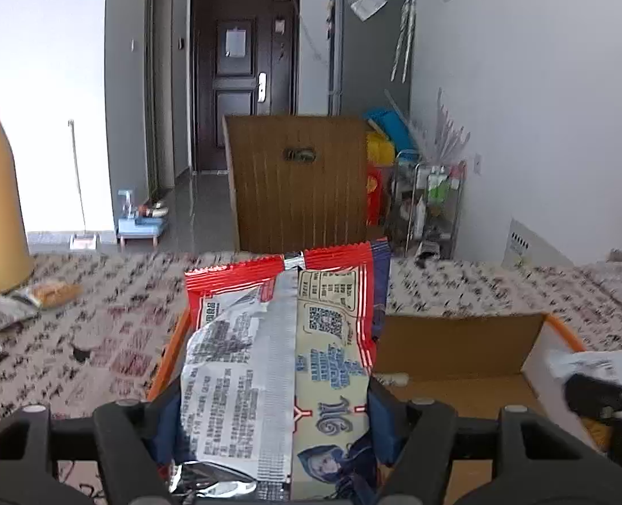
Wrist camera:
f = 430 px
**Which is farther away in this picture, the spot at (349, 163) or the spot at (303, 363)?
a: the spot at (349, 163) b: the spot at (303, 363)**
a

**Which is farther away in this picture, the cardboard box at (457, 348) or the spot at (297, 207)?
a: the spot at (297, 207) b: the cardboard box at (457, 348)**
a

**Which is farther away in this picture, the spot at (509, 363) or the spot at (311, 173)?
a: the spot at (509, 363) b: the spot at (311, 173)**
b

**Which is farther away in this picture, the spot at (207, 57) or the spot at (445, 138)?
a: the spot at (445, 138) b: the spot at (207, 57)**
b

